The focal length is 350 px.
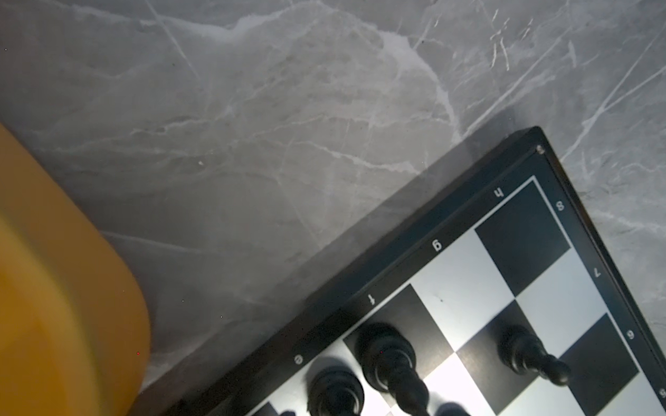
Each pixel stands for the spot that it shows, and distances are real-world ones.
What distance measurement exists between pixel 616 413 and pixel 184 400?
0.178 meters

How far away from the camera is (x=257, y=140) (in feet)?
0.462

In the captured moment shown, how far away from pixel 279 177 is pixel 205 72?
0.147ft

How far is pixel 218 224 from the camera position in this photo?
13.8cm

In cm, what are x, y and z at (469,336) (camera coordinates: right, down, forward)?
(5.3, 4.7, 13.3)

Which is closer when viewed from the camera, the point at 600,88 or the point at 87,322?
the point at 87,322

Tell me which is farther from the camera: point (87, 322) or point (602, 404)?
point (602, 404)

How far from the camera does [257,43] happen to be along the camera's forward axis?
0.465 feet

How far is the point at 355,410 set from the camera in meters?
0.117

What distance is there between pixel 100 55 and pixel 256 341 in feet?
0.367

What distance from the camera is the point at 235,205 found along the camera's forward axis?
139mm

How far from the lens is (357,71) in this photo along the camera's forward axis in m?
0.146

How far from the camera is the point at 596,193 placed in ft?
0.524

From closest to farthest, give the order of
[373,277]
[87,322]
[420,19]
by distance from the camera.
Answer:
[87,322] < [373,277] < [420,19]

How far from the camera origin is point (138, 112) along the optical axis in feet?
0.446

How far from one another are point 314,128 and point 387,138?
0.030m

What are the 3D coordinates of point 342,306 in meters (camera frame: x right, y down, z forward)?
(0.004, 0.033, 0.126)

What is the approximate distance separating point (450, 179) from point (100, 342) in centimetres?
12.9

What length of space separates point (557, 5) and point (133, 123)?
18.4 cm

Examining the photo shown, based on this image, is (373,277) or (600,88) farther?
(600,88)

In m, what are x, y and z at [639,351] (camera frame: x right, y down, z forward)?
(0.135, 0.059, 0.143)

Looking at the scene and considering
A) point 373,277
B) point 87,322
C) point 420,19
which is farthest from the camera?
point 420,19

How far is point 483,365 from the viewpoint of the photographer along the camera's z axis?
0.133 meters
